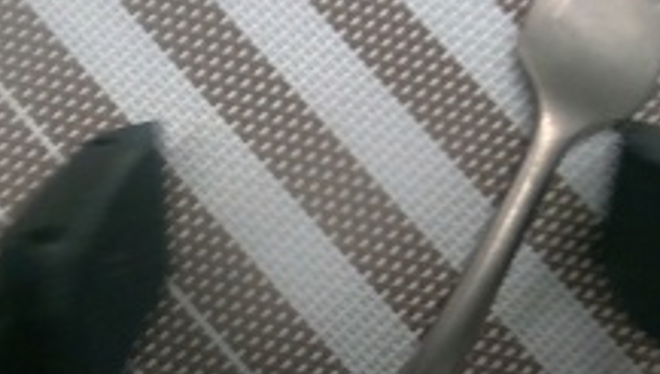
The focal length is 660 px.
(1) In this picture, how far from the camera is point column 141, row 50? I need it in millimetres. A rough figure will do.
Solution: ~107mm
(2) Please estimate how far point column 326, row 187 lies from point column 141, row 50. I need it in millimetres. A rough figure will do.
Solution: ~37mm
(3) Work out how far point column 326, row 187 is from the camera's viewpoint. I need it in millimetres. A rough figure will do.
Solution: ~104mm
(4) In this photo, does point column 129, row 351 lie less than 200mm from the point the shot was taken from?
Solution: Yes
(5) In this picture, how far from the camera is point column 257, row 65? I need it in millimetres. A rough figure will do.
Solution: ~106mm
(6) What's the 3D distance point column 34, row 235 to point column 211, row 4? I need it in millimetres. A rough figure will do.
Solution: ~53mm
